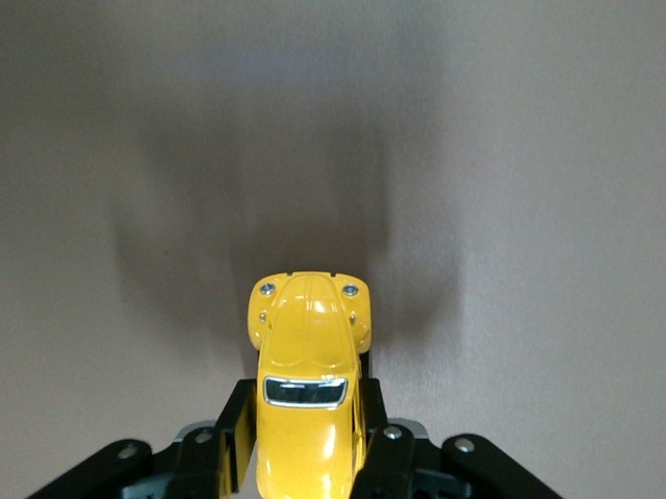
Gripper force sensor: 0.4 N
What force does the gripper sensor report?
0.4 N
What distance separates the yellow beetle car @ (306, 333) from the camera?
13.6 centimetres
I'd like the distance from the camera to pixel (136, 150).
16.3 centimetres
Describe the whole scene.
A black gripper reaches in from the bottom of the view and holds a shiny yellow toy car with rounded fenders and a dark windshield. Behind it is a plain grey surface with soft, overlapping shadows. No other objects are lying on the surface.
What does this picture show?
A yellow toy car is held between the black jaws of a gripper above a plain grey surface.
Please tell me the depth of pixel (308, 314) as seen from the camera.
13.7 centimetres
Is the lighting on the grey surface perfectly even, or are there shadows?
There are soft shadows
